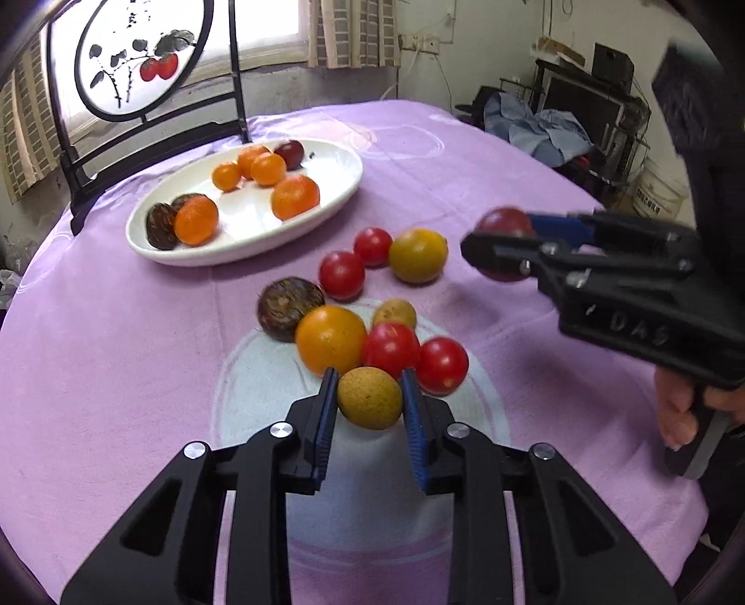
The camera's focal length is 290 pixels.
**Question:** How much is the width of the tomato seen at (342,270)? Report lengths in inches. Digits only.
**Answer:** 1.1

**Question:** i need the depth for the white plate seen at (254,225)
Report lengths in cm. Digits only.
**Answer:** 23.7

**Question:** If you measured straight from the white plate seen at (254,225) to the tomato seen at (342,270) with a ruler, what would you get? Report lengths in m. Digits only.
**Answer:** 0.117

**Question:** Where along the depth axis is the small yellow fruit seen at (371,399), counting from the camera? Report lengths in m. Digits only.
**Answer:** 0.100

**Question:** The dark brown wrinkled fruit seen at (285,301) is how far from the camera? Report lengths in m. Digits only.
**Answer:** 0.162

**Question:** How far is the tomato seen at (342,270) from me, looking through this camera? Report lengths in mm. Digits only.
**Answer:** 175

